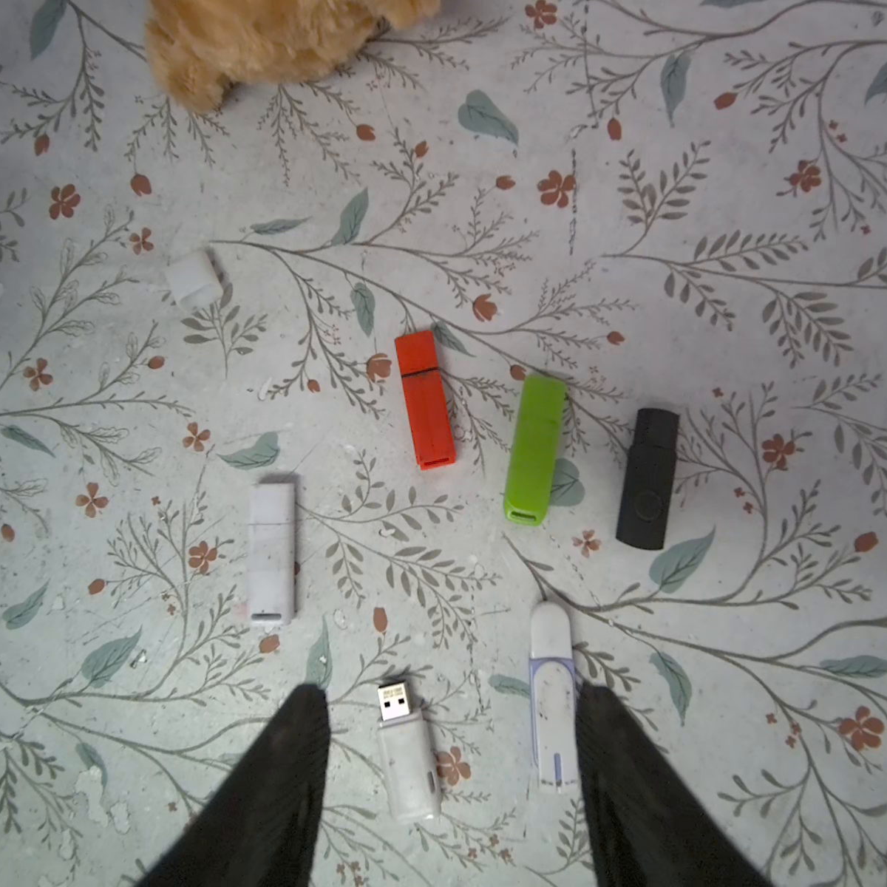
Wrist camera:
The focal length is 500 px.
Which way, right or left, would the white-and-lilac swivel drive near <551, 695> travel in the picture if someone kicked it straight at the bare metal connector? left
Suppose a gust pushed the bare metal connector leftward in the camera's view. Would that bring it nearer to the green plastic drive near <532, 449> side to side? no
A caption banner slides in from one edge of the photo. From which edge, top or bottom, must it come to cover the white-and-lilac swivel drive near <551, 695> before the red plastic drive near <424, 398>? bottom
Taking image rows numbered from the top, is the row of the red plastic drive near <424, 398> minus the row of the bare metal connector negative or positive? negative
